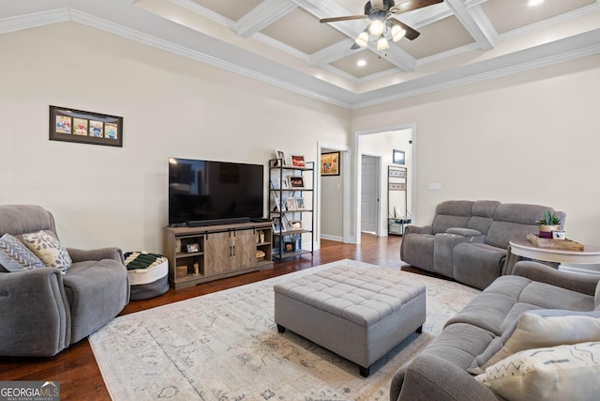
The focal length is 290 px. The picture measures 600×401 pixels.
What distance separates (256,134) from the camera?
16.0ft

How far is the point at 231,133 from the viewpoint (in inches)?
179

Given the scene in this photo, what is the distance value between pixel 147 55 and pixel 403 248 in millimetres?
4468

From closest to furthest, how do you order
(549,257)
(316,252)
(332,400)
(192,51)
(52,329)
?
(332,400) → (52,329) → (549,257) → (192,51) → (316,252)

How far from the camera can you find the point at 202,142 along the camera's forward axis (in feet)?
13.8

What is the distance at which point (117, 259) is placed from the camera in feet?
9.25

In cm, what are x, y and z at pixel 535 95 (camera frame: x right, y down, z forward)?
(346, -154, 427)

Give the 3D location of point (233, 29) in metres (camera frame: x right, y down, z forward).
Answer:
(-0.87, -2.24, 3.82)

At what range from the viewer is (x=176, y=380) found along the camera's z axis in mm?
1820

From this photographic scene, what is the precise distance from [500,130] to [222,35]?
4349 millimetres

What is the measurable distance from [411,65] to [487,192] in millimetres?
2432

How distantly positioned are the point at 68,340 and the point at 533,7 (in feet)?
18.7

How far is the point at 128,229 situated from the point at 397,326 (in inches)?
127

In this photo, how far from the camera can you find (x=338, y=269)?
286 cm

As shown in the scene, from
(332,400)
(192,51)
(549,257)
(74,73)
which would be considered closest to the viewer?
(332,400)

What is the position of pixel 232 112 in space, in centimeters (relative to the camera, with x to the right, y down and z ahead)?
(-105, -138, 455)

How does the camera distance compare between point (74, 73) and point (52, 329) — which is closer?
point (52, 329)

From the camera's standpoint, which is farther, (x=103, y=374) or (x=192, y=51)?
(x=192, y=51)

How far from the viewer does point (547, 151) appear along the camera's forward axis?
418 cm

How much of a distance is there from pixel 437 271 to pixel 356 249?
2.04 metres

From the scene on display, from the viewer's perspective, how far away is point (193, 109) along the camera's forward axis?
4105 millimetres

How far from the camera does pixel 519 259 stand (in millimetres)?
3115

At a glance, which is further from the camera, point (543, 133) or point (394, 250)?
point (394, 250)
